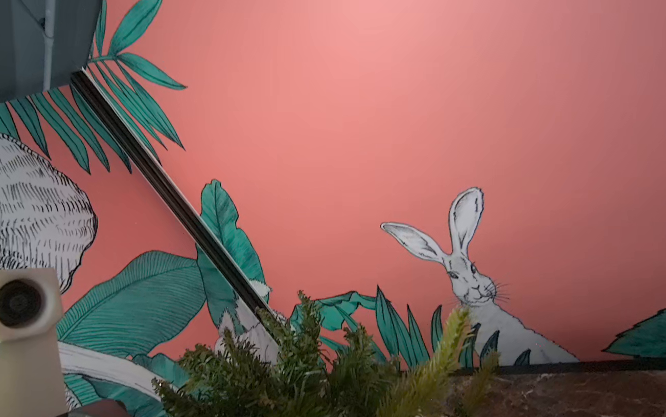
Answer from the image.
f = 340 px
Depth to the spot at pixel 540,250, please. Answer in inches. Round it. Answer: 20 in, roughly.
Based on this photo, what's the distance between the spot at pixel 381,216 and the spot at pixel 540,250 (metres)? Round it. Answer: Around 0.22 m, point to point.
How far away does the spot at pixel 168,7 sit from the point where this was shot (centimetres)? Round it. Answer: It's about 62 cm away.
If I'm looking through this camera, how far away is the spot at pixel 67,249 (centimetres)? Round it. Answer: 63 cm, roughly.
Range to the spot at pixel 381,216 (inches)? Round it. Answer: It's about 23 in away.
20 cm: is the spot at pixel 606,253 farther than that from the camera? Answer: Yes.
